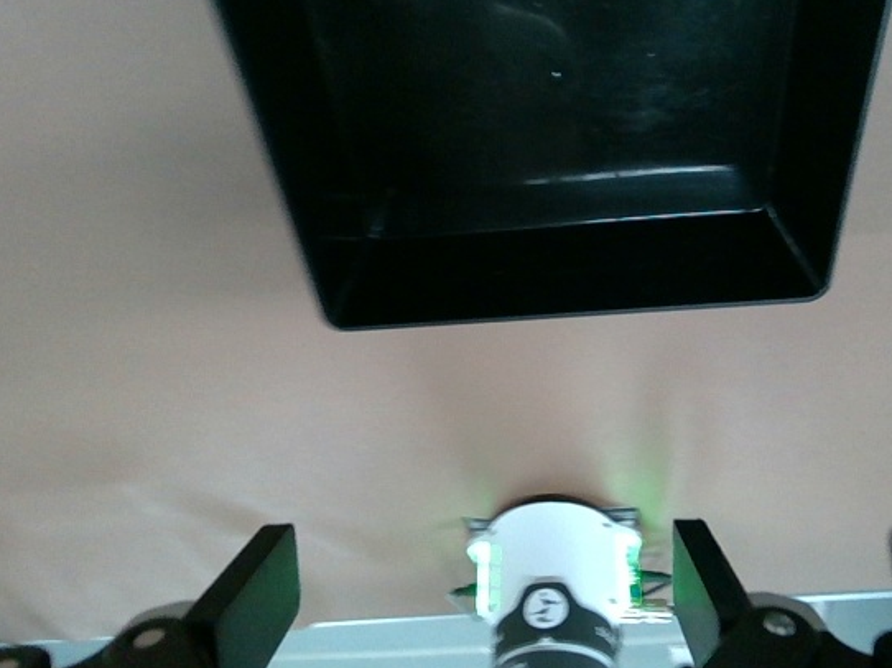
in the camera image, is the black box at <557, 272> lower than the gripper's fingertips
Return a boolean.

false

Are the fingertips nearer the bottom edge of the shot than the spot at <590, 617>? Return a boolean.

false

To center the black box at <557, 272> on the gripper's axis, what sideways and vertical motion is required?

right: 34 mm / up: 46 mm

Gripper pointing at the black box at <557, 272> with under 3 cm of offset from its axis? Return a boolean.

false

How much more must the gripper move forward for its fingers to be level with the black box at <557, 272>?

281 mm

